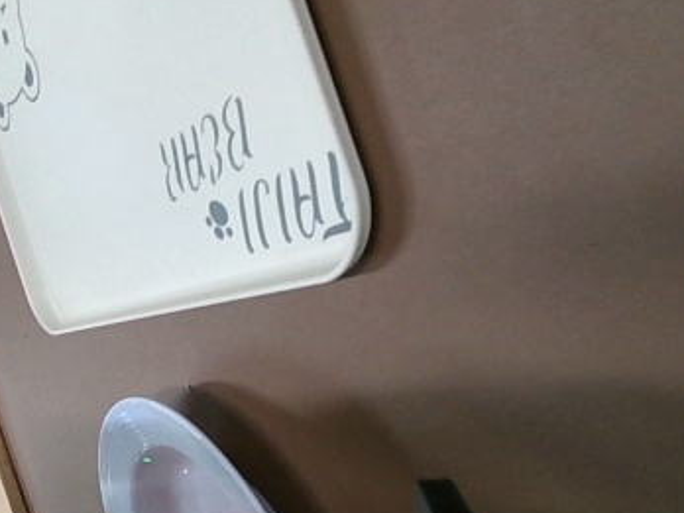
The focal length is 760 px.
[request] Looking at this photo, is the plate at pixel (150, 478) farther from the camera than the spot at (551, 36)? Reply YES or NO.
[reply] YES
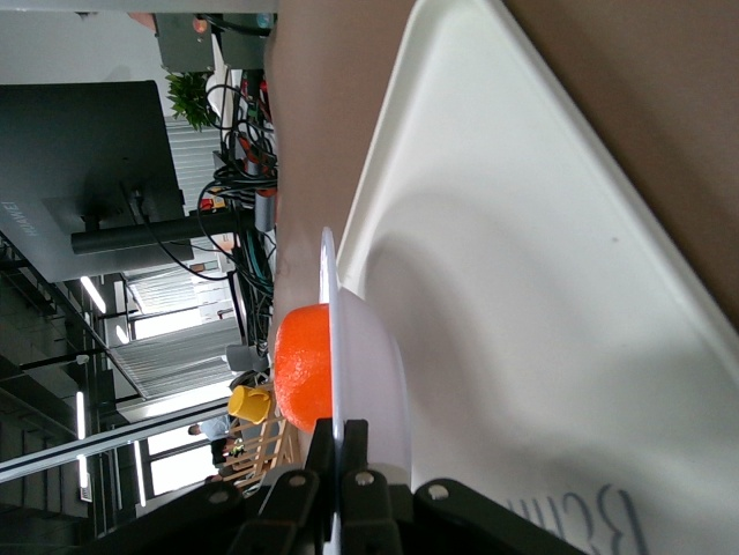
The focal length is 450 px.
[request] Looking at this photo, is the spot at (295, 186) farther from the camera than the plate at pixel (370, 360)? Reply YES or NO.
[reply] YES
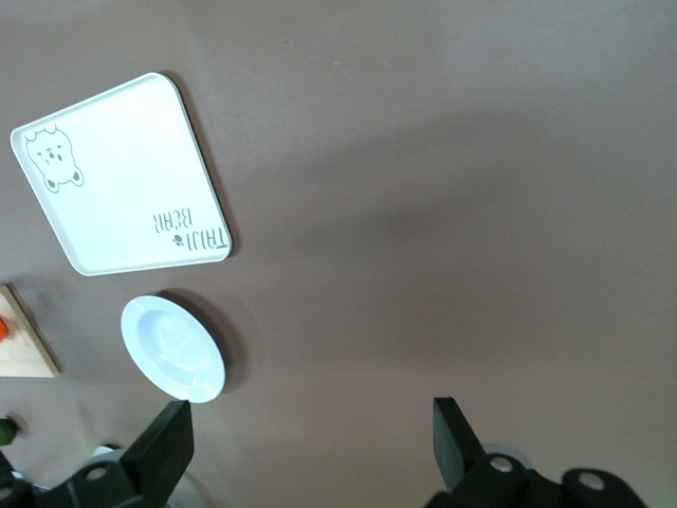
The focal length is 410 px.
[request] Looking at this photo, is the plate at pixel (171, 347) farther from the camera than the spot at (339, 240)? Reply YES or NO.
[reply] YES
